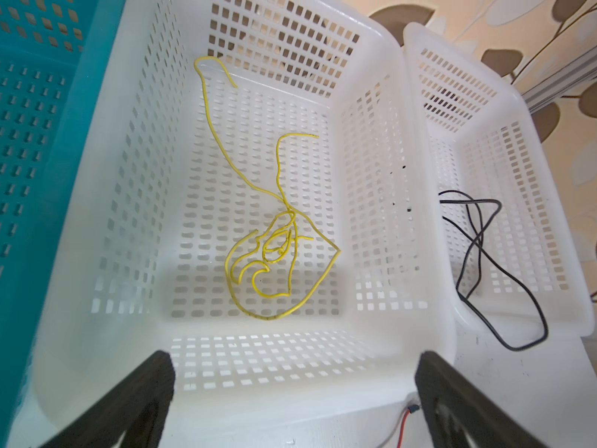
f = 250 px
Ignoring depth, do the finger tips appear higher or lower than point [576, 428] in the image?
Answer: higher
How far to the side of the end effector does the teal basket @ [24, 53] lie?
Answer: left: 0.24 m
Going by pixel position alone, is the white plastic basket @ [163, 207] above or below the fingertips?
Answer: above
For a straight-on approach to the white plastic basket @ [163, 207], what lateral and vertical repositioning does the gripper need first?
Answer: left: 0.11 m; up: 0.00 m
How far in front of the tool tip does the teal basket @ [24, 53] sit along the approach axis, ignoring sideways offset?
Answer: 0.21 m
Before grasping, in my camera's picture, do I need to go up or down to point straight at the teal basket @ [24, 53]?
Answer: up
